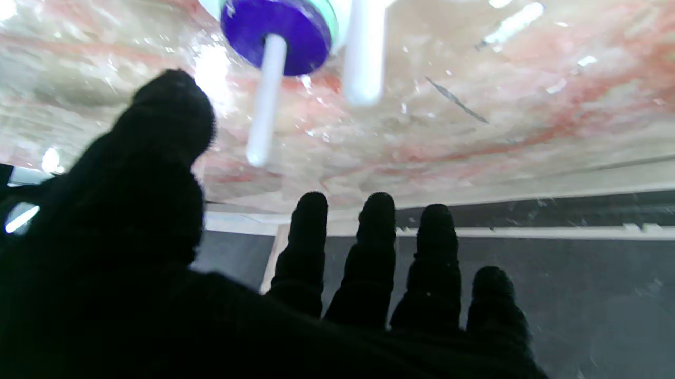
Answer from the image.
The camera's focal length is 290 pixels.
How far away does the surface at x=214, y=40 sit from the point where this was shot?
19.9 cm
The surface at x=588, y=33 nearer to the lens than the surface at x=428, y=186?
yes
I want to know how far the surface at x=464, y=76 is from the camera.
22.9 cm
How much distance separates the camera from the surface at x=408, y=127?
32.0 cm
I'd like the distance from the camera to the surface at x=651, y=89.
22.9 cm
Tell me how far it is between the surface at x=214, y=40 and the surface at x=464, y=76.
18.9 cm
